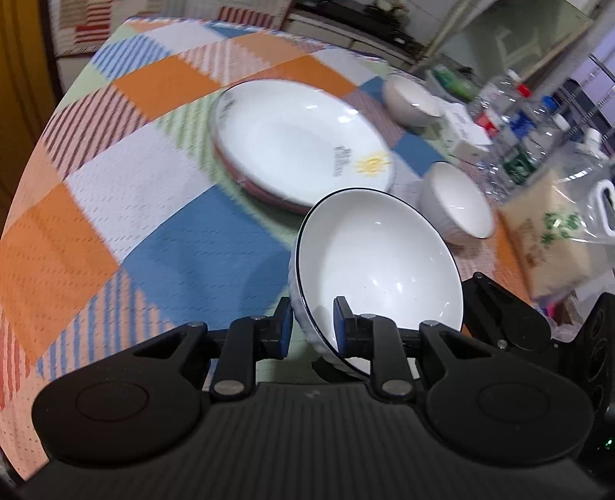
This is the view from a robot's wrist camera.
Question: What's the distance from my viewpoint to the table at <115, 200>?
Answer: The camera is separated from the table at <115, 200> by 221mm.

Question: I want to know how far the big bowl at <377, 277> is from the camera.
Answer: The estimated depth of the big bowl at <377, 277> from the camera is 181mm.

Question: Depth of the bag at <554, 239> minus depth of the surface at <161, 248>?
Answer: Depth-wise, the bag at <554, 239> exceeds the surface at <161, 248> by 119mm.

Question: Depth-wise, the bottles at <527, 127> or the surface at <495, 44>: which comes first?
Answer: Of the two, the bottles at <527, 127> and the surface at <495, 44>, the one nearest the camera is the bottles at <527, 127>.

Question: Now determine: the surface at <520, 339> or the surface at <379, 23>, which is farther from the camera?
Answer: Of the surface at <520, 339> and the surface at <379, 23>, the one with the larger depth is the surface at <379, 23>.

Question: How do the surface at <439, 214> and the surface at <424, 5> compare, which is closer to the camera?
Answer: The nearer to the camera, of the surface at <439, 214> and the surface at <424, 5>, is the surface at <439, 214>.

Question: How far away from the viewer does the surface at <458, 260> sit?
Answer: The surface at <458, 260> appears at a camera distance of 360mm.

